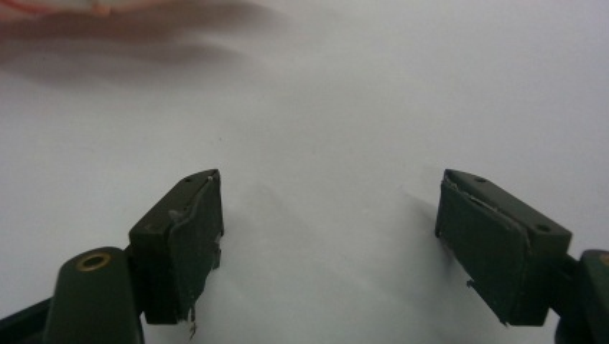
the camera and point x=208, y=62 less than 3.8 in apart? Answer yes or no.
No
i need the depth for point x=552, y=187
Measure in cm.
12.6
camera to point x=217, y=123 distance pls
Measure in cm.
13.4
